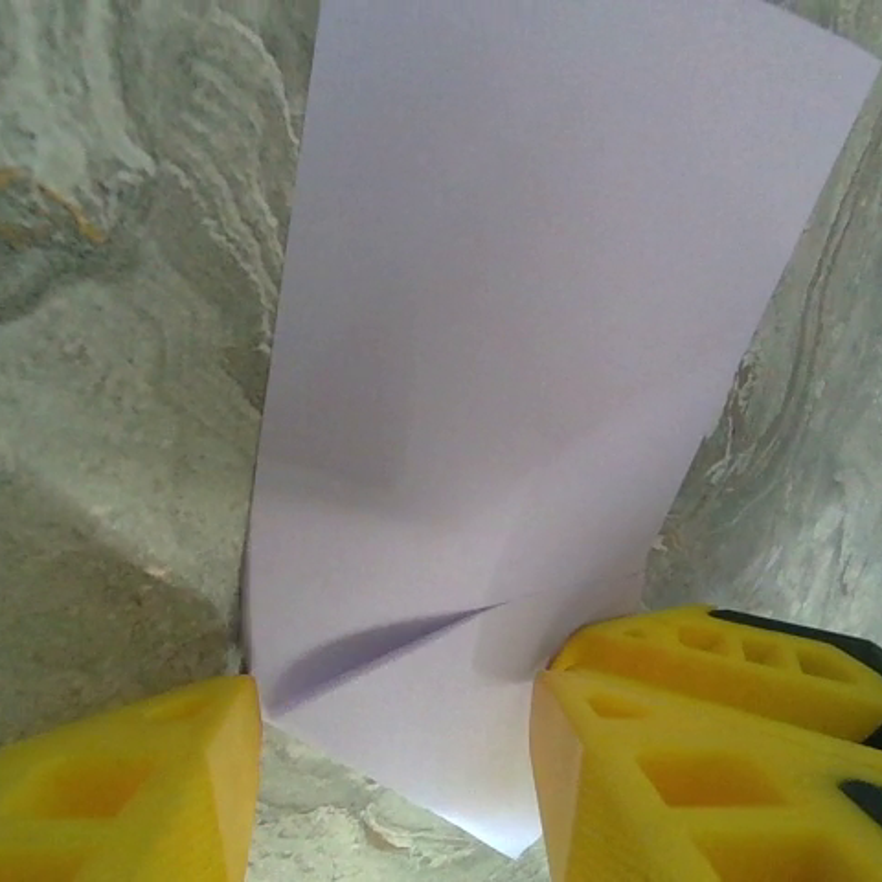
* **the paper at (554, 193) alignment move from the gripper's centerline:** 2.1 cm to the right, 6.0 cm up
* **the paper forward separation from the gripper tips along the gripper's pointing direction:** 3.1 cm
